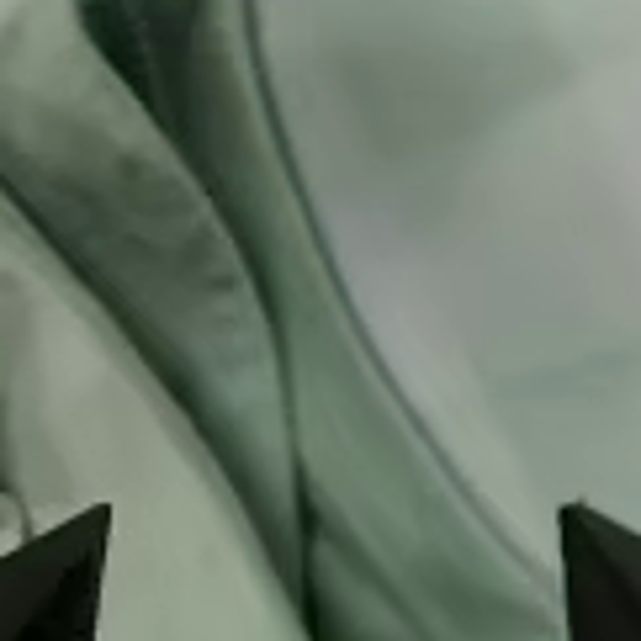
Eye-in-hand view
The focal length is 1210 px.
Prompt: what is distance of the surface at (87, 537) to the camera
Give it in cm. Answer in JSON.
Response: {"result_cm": 18}

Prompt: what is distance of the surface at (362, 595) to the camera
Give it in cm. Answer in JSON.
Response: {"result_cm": 25}

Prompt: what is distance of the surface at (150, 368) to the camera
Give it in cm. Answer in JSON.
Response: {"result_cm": 27}

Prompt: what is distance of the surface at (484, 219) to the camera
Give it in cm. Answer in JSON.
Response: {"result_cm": 22}

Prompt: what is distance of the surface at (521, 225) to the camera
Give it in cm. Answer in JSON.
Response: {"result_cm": 22}

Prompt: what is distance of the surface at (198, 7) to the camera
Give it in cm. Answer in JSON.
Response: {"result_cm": 25}

